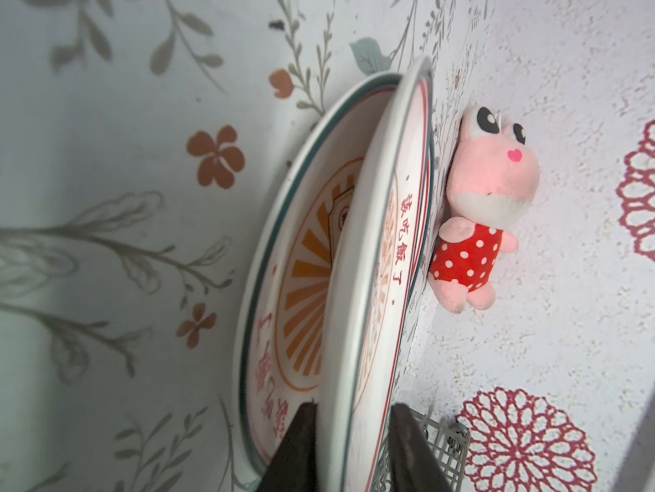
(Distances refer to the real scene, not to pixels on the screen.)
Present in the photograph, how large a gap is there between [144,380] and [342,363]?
56 millimetres

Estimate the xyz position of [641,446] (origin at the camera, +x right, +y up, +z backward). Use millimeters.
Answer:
(361, -216, -318)

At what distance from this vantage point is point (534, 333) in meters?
0.37

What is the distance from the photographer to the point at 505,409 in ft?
1.29

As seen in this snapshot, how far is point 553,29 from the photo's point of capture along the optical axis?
32.5 centimetres

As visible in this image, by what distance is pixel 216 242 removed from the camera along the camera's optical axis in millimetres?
93

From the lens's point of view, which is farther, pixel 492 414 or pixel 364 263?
pixel 492 414

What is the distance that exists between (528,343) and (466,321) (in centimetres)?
7.8

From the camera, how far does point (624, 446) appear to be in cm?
32.6

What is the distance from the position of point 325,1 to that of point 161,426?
0.14 metres

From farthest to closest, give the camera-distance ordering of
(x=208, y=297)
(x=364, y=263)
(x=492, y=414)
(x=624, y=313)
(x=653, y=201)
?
(x=492, y=414), (x=624, y=313), (x=653, y=201), (x=208, y=297), (x=364, y=263)

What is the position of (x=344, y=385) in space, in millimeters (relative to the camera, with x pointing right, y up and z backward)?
(4, -28, -65)

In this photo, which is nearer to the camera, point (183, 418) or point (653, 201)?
point (183, 418)

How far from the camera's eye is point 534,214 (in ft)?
1.16

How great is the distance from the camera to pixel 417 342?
43.9cm

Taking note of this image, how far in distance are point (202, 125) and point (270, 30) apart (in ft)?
0.11

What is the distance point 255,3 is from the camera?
0.08m

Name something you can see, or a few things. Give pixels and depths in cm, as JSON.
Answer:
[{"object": "plush toy", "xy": [484, 207], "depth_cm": 30.0}]
